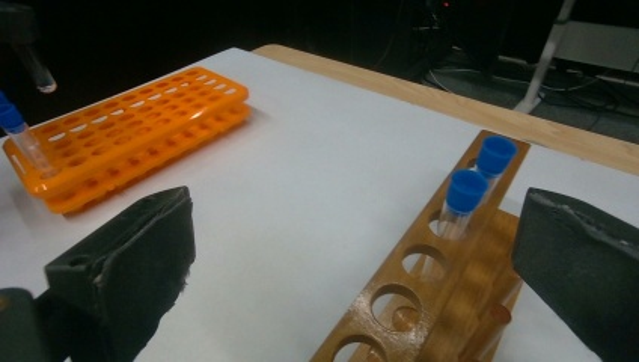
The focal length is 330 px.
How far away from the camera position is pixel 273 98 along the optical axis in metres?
0.48

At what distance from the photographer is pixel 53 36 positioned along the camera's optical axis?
86.3 cm

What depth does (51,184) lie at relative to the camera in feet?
0.96

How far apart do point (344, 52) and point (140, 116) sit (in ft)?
4.58

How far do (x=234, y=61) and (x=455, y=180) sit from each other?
54.4 centimetres

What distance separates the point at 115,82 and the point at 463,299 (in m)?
1.16

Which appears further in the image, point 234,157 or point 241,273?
point 234,157

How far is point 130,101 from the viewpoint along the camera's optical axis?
0.40m

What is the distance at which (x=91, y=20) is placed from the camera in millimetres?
923

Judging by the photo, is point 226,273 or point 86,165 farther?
point 86,165

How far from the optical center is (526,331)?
0.22m

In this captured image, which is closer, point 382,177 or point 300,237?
point 300,237

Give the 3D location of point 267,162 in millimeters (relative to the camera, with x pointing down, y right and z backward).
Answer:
(-21, -58, -372)

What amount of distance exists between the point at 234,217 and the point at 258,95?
0.24m

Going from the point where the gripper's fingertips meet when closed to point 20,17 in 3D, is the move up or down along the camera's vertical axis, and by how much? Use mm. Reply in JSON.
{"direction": "up", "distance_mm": 131}

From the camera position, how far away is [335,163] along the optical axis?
0.36 m

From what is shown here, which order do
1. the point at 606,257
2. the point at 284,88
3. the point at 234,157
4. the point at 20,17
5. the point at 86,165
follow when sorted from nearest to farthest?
1. the point at 606,257
2. the point at 20,17
3. the point at 86,165
4. the point at 234,157
5. the point at 284,88

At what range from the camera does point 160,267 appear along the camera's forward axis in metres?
0.07

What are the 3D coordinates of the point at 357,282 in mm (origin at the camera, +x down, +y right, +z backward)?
(79, 30, -253)

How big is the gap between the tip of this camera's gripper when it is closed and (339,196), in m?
0.21

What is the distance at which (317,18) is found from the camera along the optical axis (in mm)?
1565

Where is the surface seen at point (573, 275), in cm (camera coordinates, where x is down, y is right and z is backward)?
(1.9, 5.2, -6.7)

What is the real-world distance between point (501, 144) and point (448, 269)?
0.230ft

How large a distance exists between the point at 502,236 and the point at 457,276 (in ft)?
0.41

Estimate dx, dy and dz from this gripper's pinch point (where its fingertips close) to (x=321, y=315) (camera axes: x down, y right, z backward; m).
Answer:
(0.091, -0.007, -0.122)

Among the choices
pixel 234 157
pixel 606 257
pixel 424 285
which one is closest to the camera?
pixel 606 257

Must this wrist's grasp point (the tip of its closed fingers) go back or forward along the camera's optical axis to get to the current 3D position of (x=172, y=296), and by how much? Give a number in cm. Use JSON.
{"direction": "back", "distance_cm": 3.8}
